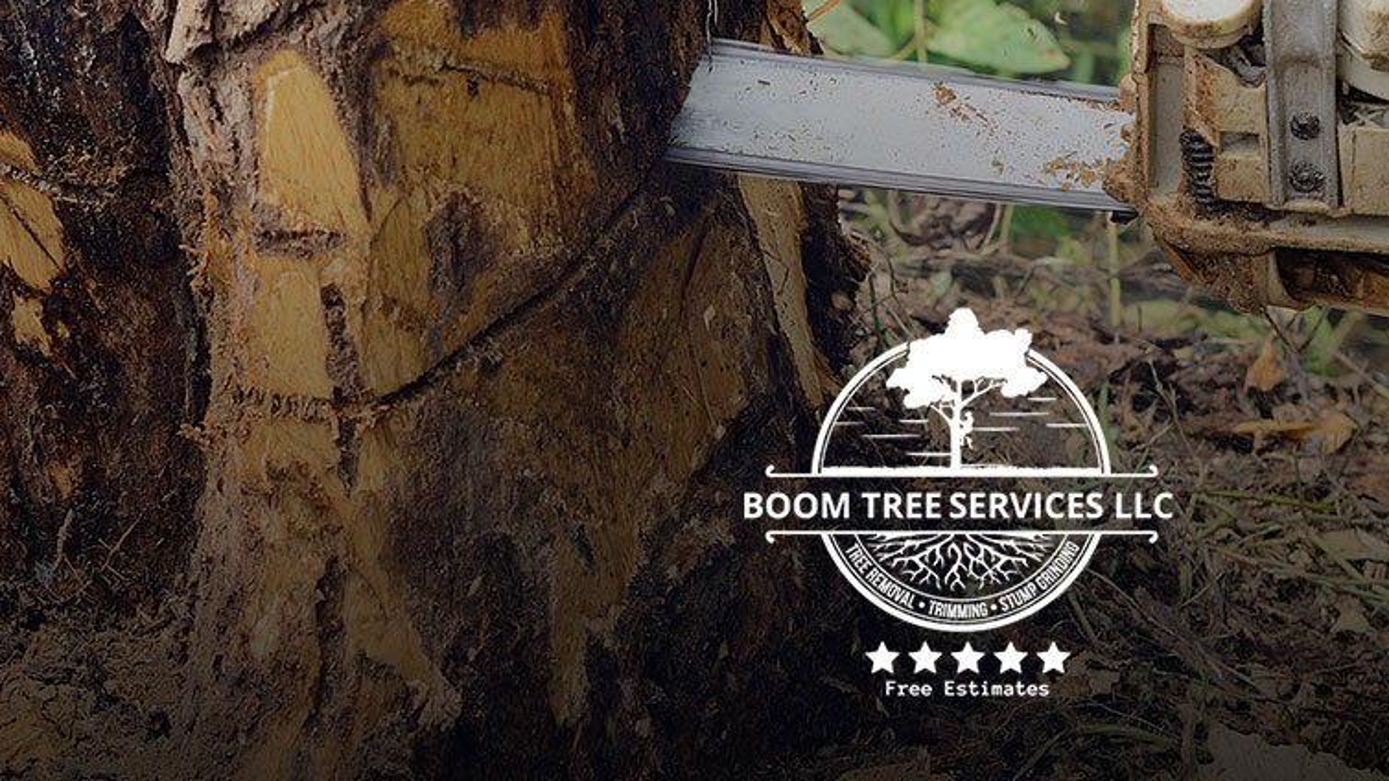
Looking at this photo, is the spot at pixel [28, 481] or the spot at pixel [1181, 63] farther from where the picture was taken? -> It's the spot at pixel [28, 481].
Quick one: depth of the chainsaw guide bar @ [899, 129]? -> It's about 1004 millimeters away.
Work out how far the chainsaw guide bar @ [899, 129] is from the spot at pixel [28, 481]. -> About 381 millimeters apart.
How far does the camera sit from the spot at pixel [93, 430]? -> Roughly 1030 millimeters from the viewpoint.
Camera-to-spot at pixel [350, 223] range? -> 916 millimeters from the camera.
